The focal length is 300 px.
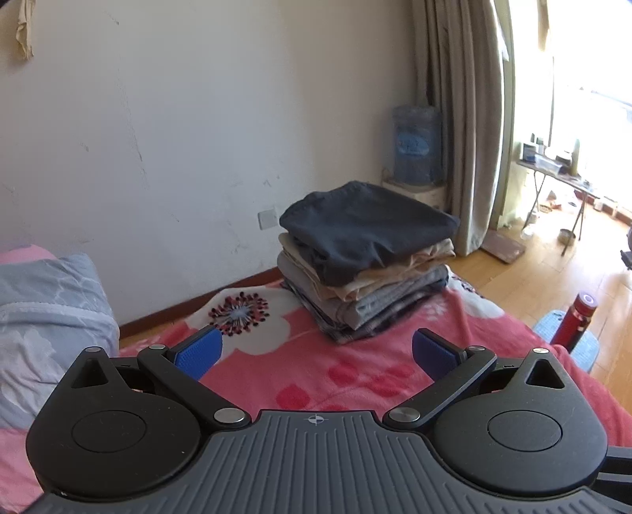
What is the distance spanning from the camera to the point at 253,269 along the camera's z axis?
129.6 cm

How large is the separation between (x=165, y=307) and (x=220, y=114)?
2.636 feet

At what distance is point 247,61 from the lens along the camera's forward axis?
0.869 m

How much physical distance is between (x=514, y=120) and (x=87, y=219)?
1.977m

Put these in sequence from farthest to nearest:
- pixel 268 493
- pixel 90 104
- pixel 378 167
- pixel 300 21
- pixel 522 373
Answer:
1. pixel 378 167
2. pixel 300 21
3. pixel 90 104
4. pixel 522 373
5. pixel 268 493

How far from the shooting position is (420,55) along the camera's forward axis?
1082 mm

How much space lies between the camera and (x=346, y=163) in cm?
127.9

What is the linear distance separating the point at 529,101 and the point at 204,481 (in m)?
1.959

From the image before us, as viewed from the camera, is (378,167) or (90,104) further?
(378,167)

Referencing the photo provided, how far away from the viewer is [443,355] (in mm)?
100

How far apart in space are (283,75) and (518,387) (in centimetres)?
117.4

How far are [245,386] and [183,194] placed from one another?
0.820m

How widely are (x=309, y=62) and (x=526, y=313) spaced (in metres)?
1.350

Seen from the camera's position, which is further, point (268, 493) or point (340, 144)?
point (340, 144)

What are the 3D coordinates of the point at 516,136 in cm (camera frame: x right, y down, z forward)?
(106.7, -68.0, 123.7)

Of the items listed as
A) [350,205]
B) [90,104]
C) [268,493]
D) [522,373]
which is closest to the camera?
[268,493]

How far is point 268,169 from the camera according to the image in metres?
1.120

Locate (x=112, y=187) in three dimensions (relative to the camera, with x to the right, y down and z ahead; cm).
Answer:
(-71.4, -26.3, 83.8)

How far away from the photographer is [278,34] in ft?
2.833

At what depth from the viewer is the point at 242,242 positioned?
1208 mm

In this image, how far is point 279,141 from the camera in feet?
3.561

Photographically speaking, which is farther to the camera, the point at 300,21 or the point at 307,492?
the point at 300,21

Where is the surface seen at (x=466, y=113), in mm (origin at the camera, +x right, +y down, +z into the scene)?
(627, -631, 1028)
